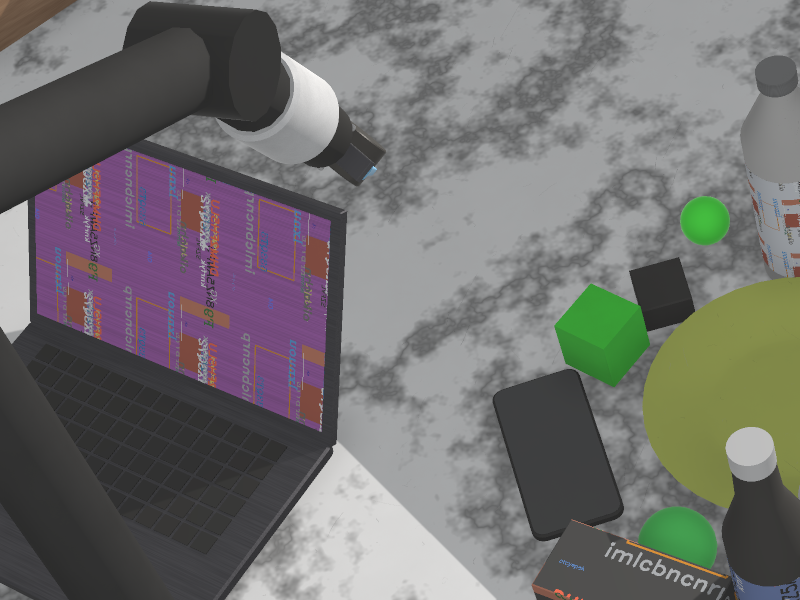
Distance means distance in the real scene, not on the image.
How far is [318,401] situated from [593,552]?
11.51 inches

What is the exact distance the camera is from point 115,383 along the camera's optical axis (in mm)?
1889

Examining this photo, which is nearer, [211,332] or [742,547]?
[742,547]

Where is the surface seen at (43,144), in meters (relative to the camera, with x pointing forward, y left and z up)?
(1.179, 0.184, 0.080)

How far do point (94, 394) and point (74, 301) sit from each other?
8.5 centimetres

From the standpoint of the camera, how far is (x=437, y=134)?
200.3cm

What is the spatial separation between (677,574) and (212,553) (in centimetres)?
38.4

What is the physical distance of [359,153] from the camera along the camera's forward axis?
1.513m

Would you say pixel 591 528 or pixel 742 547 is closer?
pixel 742 547

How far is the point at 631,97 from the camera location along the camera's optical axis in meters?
1.974

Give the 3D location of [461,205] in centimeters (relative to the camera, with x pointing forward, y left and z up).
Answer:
(194.1, -5.2, 8.0)

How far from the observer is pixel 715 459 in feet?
5.583

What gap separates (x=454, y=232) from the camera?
1.923 m

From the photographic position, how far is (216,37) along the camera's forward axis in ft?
4.386

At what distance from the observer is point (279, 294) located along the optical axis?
1771mm

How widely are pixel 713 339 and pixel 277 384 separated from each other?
0.344m

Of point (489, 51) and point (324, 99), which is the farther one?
point (489, 51)
